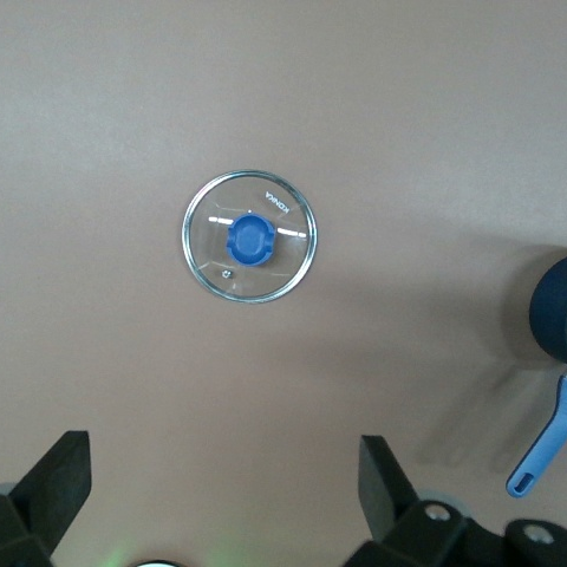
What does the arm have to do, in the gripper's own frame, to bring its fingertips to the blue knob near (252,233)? 0.7 cm to the right; 9.4 cm up; 38.3 cm forward
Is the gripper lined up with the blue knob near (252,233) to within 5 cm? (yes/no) no
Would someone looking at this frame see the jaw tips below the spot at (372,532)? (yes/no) no
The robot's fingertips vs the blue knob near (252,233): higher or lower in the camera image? lower
